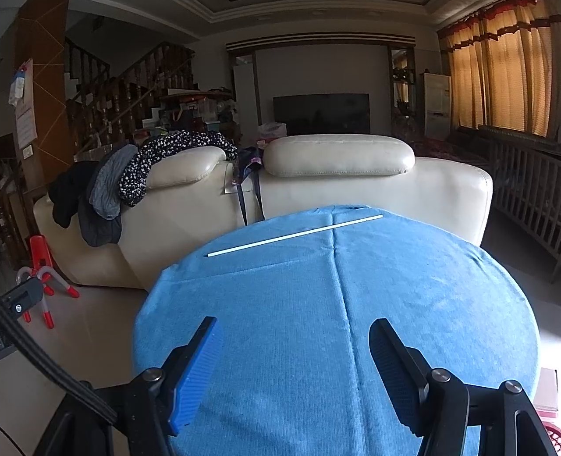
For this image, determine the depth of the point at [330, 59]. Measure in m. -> Approx. 4.074 m
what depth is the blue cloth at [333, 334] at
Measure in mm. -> Approx. 423 mm
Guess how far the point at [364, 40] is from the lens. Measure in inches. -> Approx. 146.4 in
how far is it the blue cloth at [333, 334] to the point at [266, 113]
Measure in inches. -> Approx. 187.8 in
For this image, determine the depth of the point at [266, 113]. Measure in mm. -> Approx. 4605 mm
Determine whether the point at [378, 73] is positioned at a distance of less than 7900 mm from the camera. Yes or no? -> Yes
